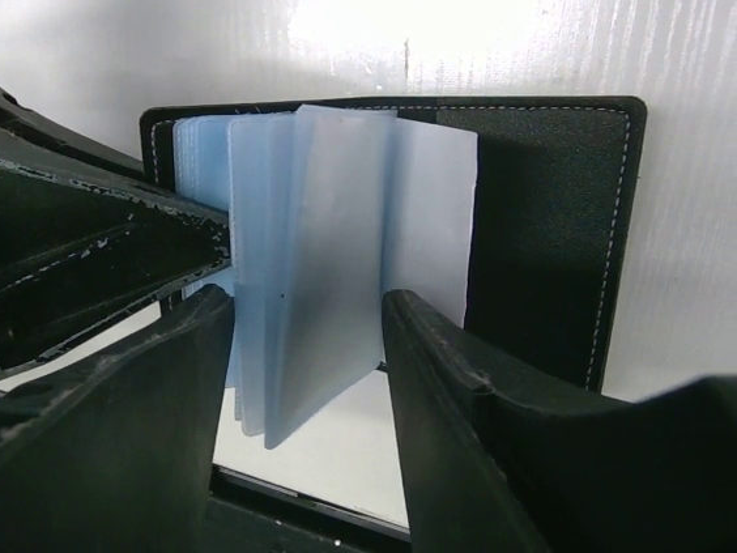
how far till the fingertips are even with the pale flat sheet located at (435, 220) That'd be 0.024 metres.
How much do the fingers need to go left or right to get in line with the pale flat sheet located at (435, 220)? Something like 0.039 metres to the right.
